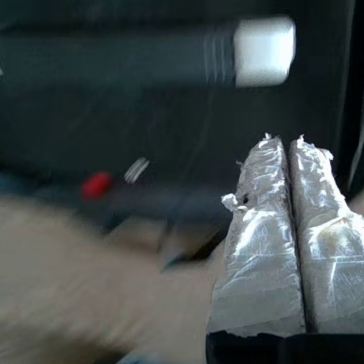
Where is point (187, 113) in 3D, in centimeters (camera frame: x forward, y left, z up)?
(21.9, -0.4, 3.9)

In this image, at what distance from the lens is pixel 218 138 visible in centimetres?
22.1

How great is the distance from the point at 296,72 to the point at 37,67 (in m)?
0.141

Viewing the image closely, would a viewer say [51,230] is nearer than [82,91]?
No

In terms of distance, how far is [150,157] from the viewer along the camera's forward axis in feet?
0.786

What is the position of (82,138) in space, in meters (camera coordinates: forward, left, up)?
(0.247, 0.060, 0.026)

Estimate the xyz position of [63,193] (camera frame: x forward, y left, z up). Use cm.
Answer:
(26.4, 7.5, -0.7)

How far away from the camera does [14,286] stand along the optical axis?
1.810 feet

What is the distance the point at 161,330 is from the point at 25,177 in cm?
33.0

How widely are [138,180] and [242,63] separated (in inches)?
3.99

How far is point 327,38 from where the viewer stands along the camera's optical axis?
0.180m

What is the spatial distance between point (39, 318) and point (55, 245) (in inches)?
5.67

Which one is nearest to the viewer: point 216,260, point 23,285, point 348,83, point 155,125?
point 348,83

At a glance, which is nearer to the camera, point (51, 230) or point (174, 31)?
point (174, 31)

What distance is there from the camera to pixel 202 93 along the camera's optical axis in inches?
8.30

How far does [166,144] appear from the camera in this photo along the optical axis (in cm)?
23.2

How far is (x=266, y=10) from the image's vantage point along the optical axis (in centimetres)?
18.1

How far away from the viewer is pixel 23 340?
0.606 metres

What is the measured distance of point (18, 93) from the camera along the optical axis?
9.59 inches

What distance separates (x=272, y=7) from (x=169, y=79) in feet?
0.208

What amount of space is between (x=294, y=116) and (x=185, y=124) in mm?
63

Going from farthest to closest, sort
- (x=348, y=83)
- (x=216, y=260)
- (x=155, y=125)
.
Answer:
(x=216, y=260), (x=155, y=125), (x=348, y=83)
